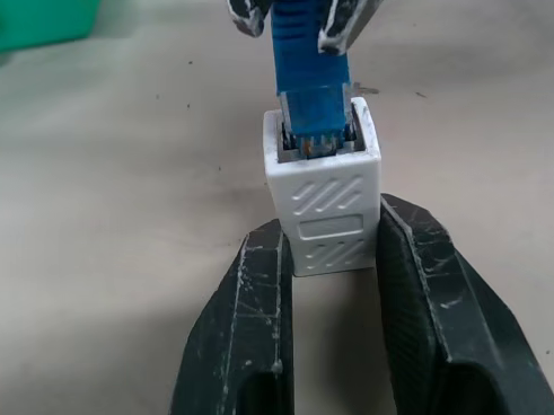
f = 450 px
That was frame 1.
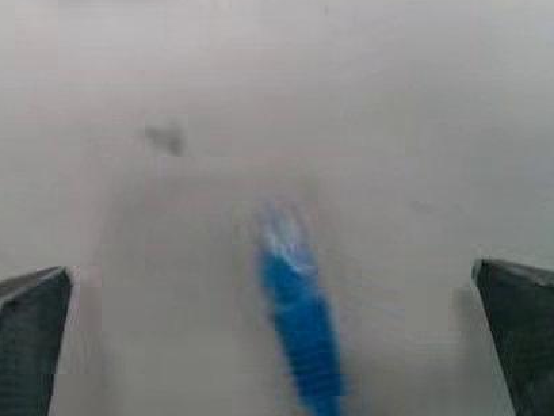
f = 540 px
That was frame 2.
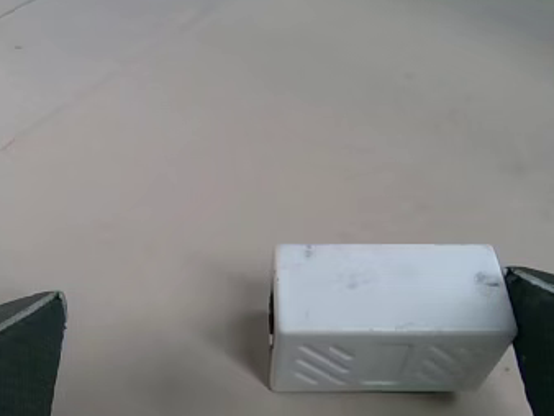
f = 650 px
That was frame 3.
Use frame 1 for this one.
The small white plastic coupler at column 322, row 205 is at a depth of 3.3 in.
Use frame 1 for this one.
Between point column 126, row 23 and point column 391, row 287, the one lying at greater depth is point column 126, row 23.
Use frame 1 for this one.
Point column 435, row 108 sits 4.6 in from the camera.
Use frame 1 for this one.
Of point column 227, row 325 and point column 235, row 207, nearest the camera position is point column 227, row 325.
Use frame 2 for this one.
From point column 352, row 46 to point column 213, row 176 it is 1.9 in.
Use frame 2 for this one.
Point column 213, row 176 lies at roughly 4.7 in from the camera.
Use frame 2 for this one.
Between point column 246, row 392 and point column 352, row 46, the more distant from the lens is point column 352, row 46.
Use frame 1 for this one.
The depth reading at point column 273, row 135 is 3.3 in.
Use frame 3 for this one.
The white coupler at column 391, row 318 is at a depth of 3.7 in.
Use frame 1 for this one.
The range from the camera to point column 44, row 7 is 6.1 in.
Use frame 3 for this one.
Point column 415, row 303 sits 3.8 in from the camera.
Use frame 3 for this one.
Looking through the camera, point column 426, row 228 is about 5.3 in away.
